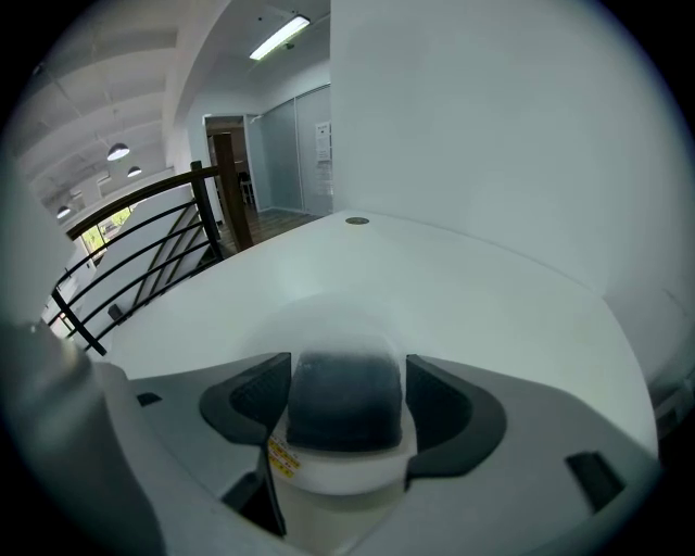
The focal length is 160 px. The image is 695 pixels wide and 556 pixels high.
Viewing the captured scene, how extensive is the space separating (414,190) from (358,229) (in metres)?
0.189

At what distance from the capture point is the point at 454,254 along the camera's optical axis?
27.6 cm

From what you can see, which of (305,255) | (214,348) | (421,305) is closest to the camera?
(214,348)

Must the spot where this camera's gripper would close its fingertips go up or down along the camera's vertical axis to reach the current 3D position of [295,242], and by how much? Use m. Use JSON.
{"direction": "up", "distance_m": 0.121}

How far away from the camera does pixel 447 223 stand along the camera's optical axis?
37.2 centimetres

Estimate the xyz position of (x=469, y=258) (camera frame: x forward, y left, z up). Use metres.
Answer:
(0.263, -0.229, 0.032)

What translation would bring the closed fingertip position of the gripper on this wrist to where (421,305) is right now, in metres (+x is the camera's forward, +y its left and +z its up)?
(0.073, -0.095, 0.018)

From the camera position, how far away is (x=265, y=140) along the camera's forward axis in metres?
3.157

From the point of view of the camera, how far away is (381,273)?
235 mm

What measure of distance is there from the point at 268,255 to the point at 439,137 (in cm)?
45.1

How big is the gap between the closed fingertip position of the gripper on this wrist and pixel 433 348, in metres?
0.094

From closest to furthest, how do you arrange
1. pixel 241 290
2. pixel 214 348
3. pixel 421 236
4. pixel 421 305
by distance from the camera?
1. pixel 214 348
2. pixel 421 305
3. pixel 241 290
4. pixel 421 236

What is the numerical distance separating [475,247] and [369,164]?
0.349 m

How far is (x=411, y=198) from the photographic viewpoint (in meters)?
0.400

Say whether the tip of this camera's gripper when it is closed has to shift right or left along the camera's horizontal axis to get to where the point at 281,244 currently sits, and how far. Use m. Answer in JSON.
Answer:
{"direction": "left", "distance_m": 0.124}

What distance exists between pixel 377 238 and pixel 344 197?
26.8 centimetres

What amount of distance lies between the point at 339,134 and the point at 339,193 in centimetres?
18.9

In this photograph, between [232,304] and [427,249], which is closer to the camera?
[232,304]

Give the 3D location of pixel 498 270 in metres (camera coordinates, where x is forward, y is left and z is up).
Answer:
(0.228, -0.269, 0.009)

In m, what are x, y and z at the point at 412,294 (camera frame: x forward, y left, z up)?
(0.196, -0.082, -0.024)

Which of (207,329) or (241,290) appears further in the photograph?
(241,290)

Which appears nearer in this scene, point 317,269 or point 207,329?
point 207,329

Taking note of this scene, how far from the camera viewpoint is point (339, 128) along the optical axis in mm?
388

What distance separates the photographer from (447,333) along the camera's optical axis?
0.145 metres

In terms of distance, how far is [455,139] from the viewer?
26.1cm

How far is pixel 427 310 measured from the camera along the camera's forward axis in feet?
0.568

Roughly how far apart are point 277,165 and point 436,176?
4.411 meters
